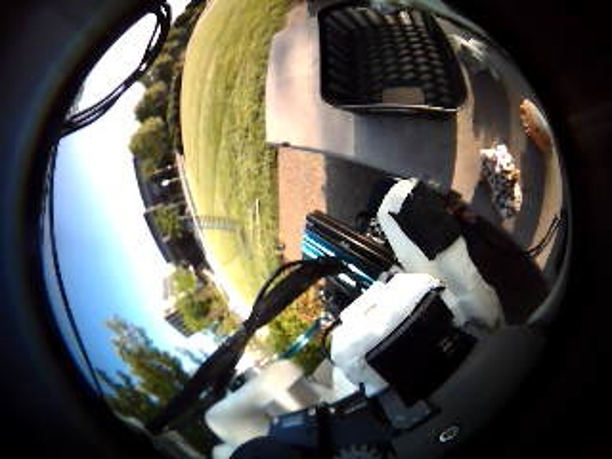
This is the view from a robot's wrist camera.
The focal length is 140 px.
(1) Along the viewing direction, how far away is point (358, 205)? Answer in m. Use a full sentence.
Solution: Along the camera's viewing axis, point (358, 205) is 1.038 m out.
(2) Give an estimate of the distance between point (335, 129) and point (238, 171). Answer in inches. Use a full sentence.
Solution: In the real scene, point (335, 129) and point (238, 171) are separated by 88.0 in, point to point.
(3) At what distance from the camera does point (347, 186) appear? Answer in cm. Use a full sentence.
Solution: In camera coordinates, point (347, 186) has a depth of 103.3 cm.
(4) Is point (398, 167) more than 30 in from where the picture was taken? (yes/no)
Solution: no
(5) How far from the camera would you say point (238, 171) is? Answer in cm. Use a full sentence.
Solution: Looking through the camera, point (238, 171) is about 219.6 cm away.
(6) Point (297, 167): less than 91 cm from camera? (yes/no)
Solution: no
